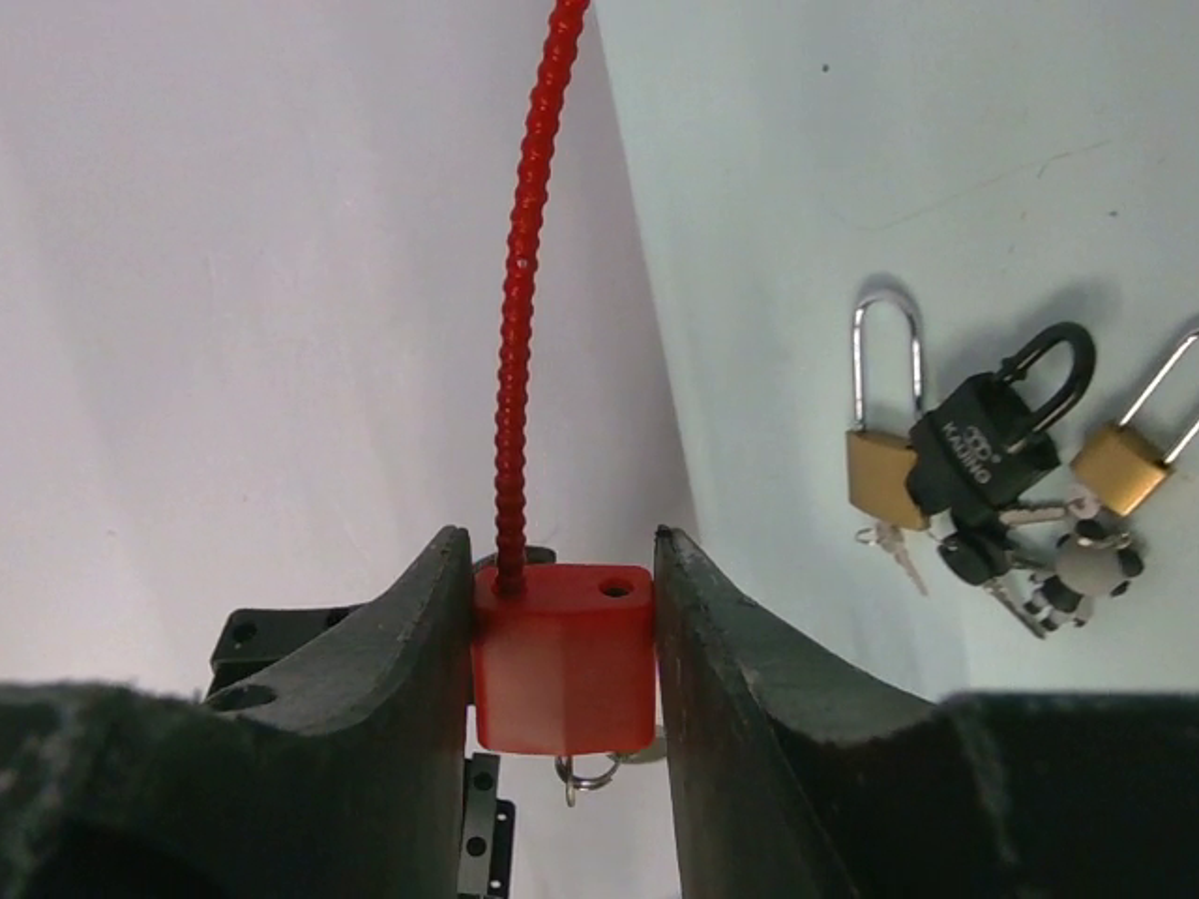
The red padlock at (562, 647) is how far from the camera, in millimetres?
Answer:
~138 millimetres
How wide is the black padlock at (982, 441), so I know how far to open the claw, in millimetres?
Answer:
~52 millimetres
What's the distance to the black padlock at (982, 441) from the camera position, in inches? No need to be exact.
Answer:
~14 inches
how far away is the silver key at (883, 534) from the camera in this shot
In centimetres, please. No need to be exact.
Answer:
~47 centimetres
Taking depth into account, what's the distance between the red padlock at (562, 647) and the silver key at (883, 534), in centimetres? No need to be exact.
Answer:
~38 centimetres
